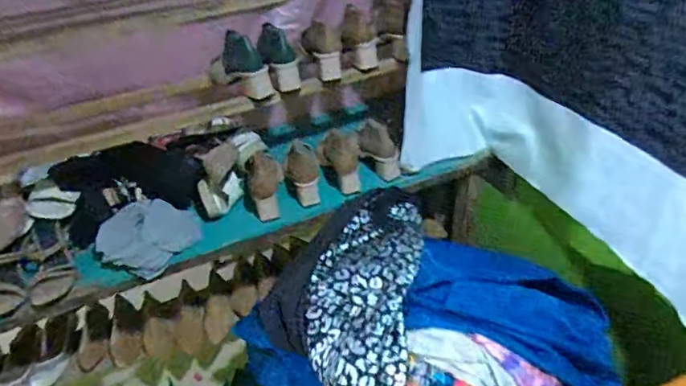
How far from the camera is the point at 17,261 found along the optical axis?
108.8 cm

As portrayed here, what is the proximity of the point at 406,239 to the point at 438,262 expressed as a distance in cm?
11.1

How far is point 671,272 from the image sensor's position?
0.905 metres

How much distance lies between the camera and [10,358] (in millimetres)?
1286

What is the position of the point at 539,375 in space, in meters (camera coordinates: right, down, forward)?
(0.331, 0.306, 0.853)

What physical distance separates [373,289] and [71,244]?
2.286 feet

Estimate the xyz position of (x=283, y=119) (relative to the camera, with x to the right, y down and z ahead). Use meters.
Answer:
(-0.186, -0.228, 1.571)

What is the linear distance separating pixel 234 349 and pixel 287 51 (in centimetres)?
94.5

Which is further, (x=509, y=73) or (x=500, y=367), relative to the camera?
(x=509, y=73)

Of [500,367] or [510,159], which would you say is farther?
[510,159]

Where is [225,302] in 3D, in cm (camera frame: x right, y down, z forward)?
(-36.4, 33.9, 156.7)

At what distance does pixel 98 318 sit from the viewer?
4.920ft

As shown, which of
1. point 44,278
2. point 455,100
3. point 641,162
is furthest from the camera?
point 455,100

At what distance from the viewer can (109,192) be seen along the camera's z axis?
1.187 meters

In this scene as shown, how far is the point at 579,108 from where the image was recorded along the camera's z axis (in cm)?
105.2

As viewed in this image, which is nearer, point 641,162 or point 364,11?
point 641,162

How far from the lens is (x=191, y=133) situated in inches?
51.68

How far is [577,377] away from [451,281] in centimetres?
26.9

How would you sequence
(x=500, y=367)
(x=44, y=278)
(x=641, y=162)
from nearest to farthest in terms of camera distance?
(x=500, y=367) → (x=641, y=162) → (x=44, y=278)

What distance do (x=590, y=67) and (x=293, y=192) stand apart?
68.1 centimetres

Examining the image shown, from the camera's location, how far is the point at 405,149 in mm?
1233

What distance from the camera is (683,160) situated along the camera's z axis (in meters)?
0.827

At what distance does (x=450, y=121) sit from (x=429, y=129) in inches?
2.56
